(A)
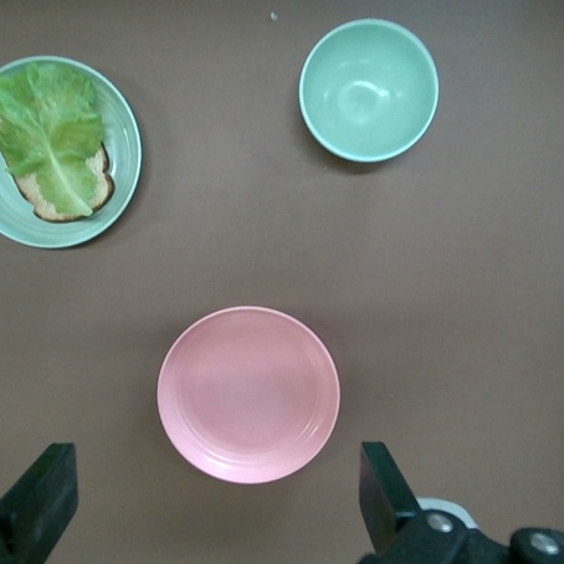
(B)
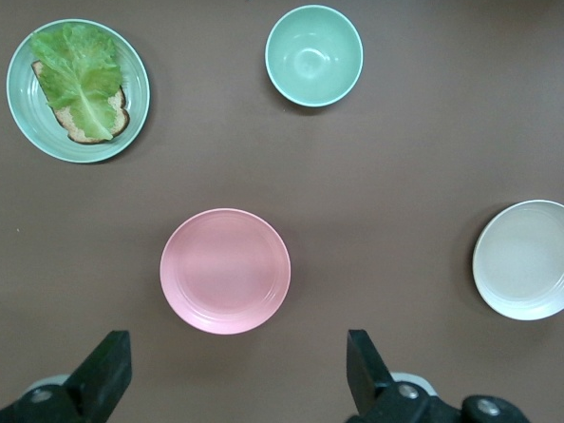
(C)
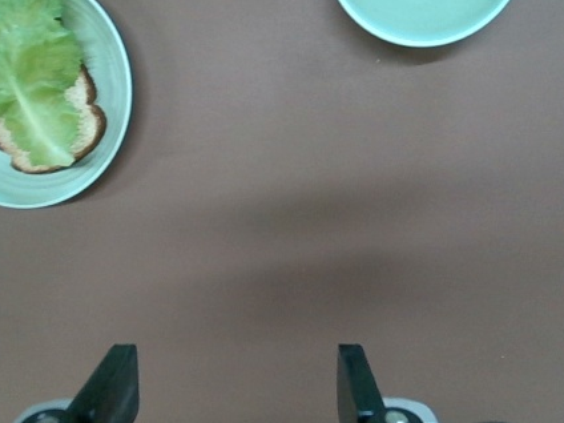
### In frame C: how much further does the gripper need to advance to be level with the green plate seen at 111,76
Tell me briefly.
The approach-axis offset between the TCP and the green plate seen at 111,76 is 28.2 centimetres.

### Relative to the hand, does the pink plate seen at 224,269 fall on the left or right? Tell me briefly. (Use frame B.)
With the gripper as reference, the pink plate seen at 224,269 sits to the left.

